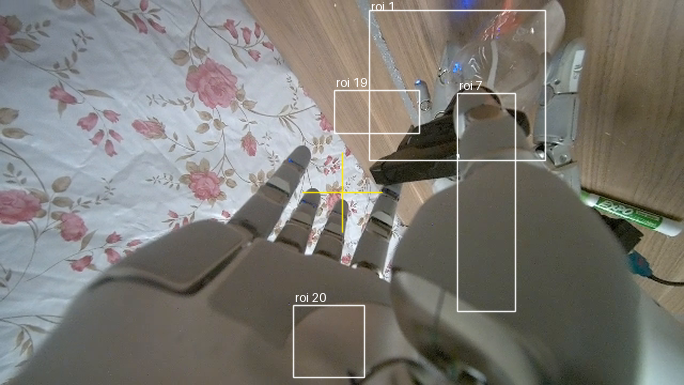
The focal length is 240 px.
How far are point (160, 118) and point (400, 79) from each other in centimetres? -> 41.2
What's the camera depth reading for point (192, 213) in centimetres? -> 47.8
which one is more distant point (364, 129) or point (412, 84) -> point (364, 129)
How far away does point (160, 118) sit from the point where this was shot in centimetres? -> 41.2
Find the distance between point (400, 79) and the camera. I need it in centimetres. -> 37.2
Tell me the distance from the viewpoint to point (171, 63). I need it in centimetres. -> 40.3
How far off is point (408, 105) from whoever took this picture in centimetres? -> 40.9
